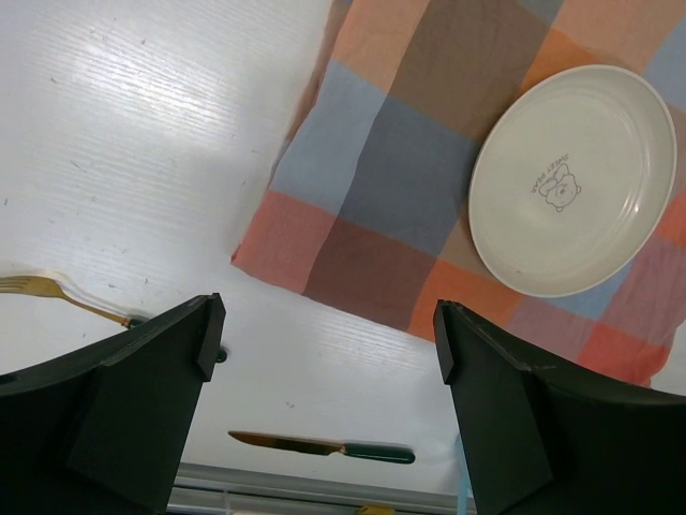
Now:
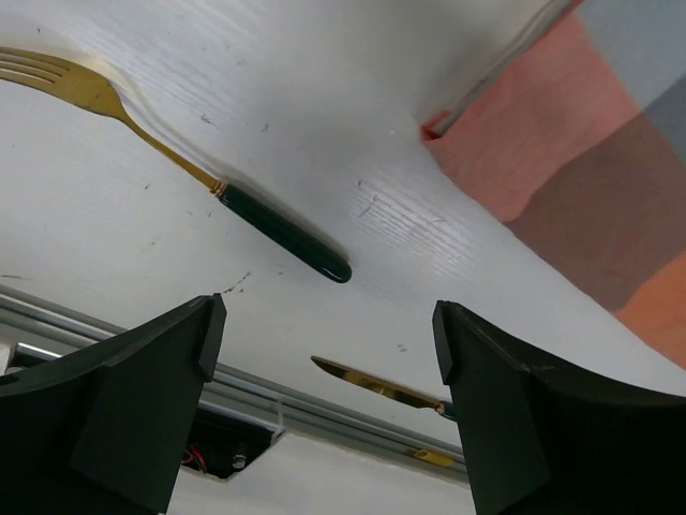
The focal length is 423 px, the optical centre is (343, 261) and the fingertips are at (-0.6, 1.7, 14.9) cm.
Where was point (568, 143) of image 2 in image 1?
[312, 241]
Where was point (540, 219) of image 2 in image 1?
[322, 285]
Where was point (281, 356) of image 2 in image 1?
[208, 440]
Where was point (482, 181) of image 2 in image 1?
[276, 274]
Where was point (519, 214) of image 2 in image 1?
[305, 286]
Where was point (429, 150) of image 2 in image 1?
[236, 266]
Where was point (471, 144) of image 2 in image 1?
[256, 257]
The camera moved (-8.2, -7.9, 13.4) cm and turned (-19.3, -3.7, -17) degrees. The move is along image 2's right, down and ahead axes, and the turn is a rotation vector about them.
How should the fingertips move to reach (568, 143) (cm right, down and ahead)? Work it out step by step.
In image 1: (312, 241)
Lens distortion: small
With the camera's turn undone = (312, 241) rotated by (19.3, 3.7, 17) degrees = (368, 87)
Parallax in x = 368 - 568 = -200 px
Pixels from centre = 368 - 343 = 25 px
Depth = (focal length * move right - pixels from centre * move ahead) / parallax = (423 * (-8.2) - 25 * 13.4) / (-200) = (-3468.6 - 335) / (-200) = -3803.6 / (-200) = 19.0 cm
Right of the camera ~ 10.3 cm
Down from the camera ~ -5.4 cm
From the fingertips = (right, down, depth) - fingertips = (10.3, -5.4, 19.0) - (-0.6, 1.7, 14.9) = (10.9, -7.1, 4.1) cm
Between the fingers? no
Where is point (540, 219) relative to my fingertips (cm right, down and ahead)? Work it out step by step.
In image 1: (322, 285)
Lens distortion: small
With the camera's turn undone = (322, 285) rotated by (19.3, 3.7, 17) degrees = (364, 138)
Parallax in x = 364 - 540 = -176 px
Pixels from centre = 364 - 343 = 21 px
Depth = (focal length * move right - pixels from centre * move ahead) / parallax = (423 * (-8.2) - 21 * 13.4) / (-176) = (-3468.6 - 281.4) / (-176) = -3750 / (-176) = 21.3 cm
Right of the camera = (x - centre x) * depth / focal length = (540 - 343) * 21.3 / 423 = 9.9 cm
Down from the camera = (y - centre y) * depth / focal length = (219 - 261) * 21.3 / 423 = -2.1 cm
From the fingertips = (right, down, depth) - fingertips = (9.9, -2.1, 21.3) - (-0.6, 1.7, 14.9) = (10.5, -3.8, 6.4) cm
Between the fingers? no
